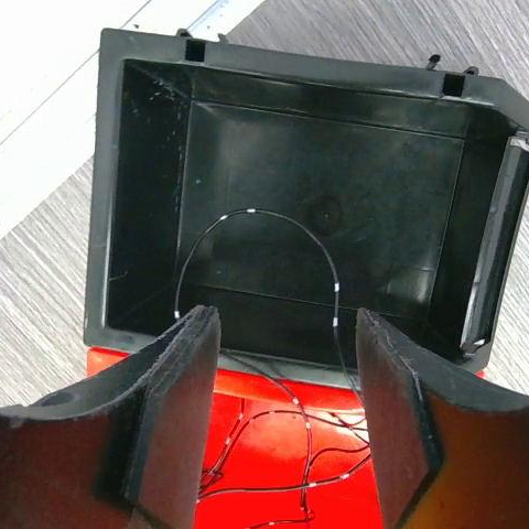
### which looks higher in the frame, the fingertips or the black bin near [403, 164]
the black bin near [403, 164]

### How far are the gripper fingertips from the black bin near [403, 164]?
roughly 119 mm

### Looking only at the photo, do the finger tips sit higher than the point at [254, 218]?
no

